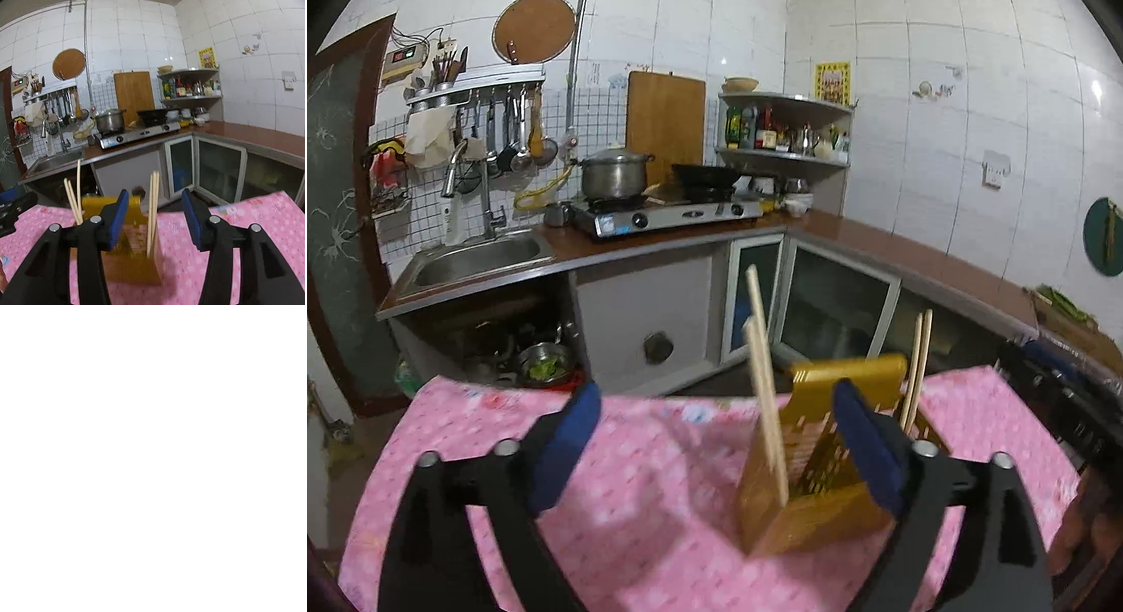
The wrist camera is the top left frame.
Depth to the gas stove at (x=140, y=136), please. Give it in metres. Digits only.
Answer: 1.138
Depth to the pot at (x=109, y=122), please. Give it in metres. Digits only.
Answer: 1.119
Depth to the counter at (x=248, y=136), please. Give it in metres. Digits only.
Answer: 0.926
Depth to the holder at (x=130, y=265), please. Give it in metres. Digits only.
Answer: 0.157
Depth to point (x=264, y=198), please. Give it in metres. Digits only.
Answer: 0.341
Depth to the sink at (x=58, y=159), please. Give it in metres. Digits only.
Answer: 1.029
